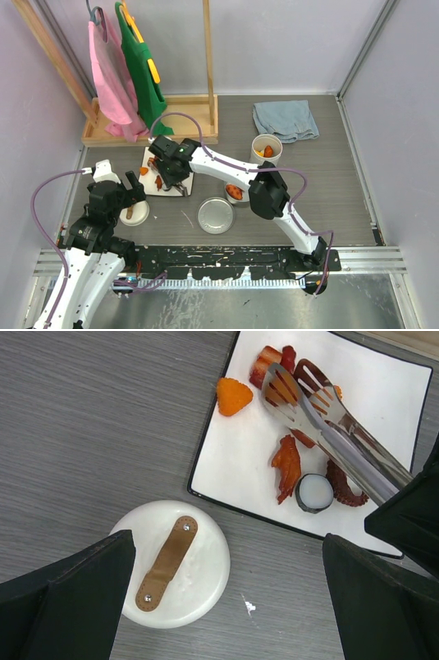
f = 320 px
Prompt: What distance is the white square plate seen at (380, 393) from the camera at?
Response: 34 centimetres.

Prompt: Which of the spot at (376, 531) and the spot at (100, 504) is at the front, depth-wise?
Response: The spot at (376, 531).

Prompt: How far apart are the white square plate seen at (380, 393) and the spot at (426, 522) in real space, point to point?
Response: 21 centimetres.

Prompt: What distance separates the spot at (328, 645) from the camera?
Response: 30 centimetres.

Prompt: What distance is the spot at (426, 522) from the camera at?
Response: 18 centimetres.

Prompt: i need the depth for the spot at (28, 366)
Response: 29 centimetres.

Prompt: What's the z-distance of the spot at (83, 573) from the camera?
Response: 10 centimetres.

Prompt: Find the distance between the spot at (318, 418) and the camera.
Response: 25 centimetres.

